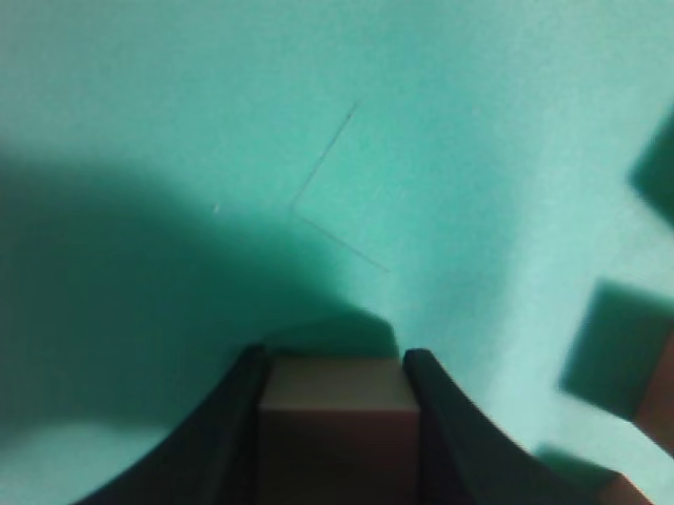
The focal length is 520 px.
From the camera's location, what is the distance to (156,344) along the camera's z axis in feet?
0.400

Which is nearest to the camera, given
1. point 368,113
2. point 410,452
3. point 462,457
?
point 462,457

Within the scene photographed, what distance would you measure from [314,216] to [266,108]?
0.086 ft

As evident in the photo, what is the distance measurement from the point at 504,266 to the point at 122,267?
9.0 centimetres

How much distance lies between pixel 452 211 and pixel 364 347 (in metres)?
0.039

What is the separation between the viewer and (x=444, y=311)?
128mm

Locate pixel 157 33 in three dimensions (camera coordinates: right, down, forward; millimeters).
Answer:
(-38, -42, 109)

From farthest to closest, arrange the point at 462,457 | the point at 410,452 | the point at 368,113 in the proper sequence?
1. the point at 368,113
2. the point at 410,452
3. the point at 462,457

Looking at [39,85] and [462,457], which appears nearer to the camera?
[462,457]

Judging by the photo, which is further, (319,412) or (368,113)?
(368,113)

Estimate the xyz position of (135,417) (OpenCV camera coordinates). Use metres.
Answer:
(-0.049, 0.044, 0.125)

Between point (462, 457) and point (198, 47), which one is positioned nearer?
point (462, 457)

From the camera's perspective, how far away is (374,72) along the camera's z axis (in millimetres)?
115

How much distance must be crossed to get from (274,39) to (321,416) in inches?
3.07

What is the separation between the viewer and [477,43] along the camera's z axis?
0.117 m

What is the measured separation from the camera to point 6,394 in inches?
4.73

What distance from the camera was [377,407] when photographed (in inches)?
3.79

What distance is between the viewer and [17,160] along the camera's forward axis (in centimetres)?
11.1

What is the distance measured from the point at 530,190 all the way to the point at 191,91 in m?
0.081

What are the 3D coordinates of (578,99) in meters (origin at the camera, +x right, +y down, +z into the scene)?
(0.056, -0.031, 0.121)

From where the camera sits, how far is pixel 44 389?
121 millimetres

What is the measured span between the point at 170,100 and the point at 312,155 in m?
0.033

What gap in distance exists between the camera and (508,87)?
119 millimetres
